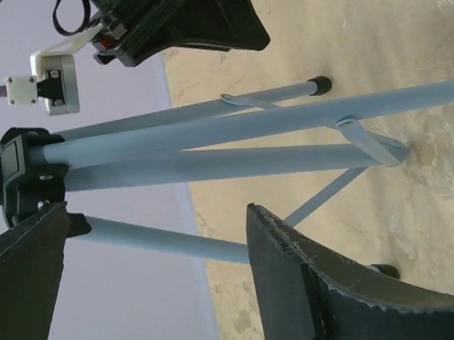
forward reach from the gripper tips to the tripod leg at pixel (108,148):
0.040m
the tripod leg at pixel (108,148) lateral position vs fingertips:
left 0.024m
